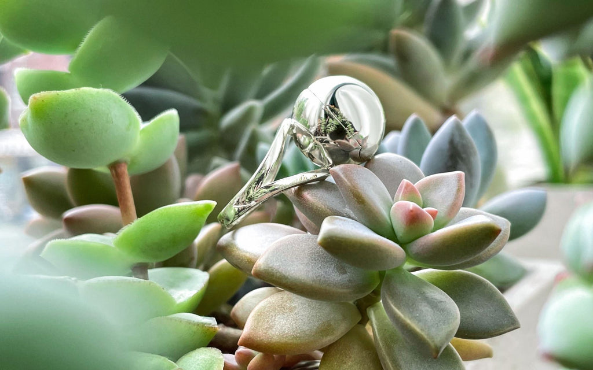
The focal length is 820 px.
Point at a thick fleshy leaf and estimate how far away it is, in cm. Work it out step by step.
Position in the image: (312, 270)
Endpoints: (261, 256), (373, 288)
Apparent size = sqrt((373 - 261)^2 + (288 - 256)^2) = 116 px
Real size ≈ 1.8 cm
Distance from the camera = focal length * real size / apparent size = 820 * 1.8 / 116 = 12.7 cm
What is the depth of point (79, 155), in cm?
12.6
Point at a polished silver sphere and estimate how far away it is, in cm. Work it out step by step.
Position in the image: (338, 122)
Endpoints: (294, 121), (384, 122)
Apparent size = sqrt((384 - 294)^2 + (122 - 121)^2) = 90 px
Real size ≈ 1.4 cm
Distance from the camera = focal length * real size / apparent size = 820 * 1.4 / 90 = 12.8 cm
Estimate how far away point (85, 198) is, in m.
0.160
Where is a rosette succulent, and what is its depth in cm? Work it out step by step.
Position in the image: (374, 272)
Endpoints: (237, 267), (504, 243)
Apparent size = sqrt((504 - 237)^2 + (267 - 243)^2) = 268 px
Real size ≈ 4.1 cm
Distance from the camera = focal length * real size / apparent size = 820 * 4.1 / 268 = 12.5 cm
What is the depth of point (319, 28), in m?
0.079
